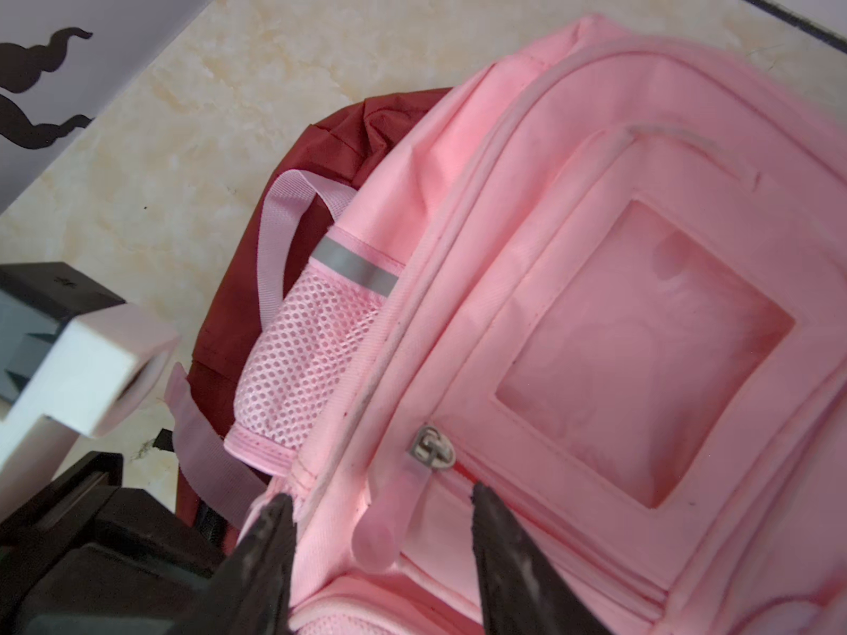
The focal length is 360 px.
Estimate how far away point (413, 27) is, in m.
0.334
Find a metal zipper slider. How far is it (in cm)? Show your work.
Position in the image: (432, 448)
Endpoints: (416, 436), (454, 464)
Span in the image = sqrt((454 - 416)^2 + (464 - 436)^2) = 47 px
True span ≈ 1.5 cm
Depth = focal length * true span / span in the image = 360 * 1.5 / 47 = 11.5 cm
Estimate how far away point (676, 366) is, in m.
0.134
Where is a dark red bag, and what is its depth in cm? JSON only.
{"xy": [233, 300], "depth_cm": 23.6}
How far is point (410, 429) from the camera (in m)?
0.123
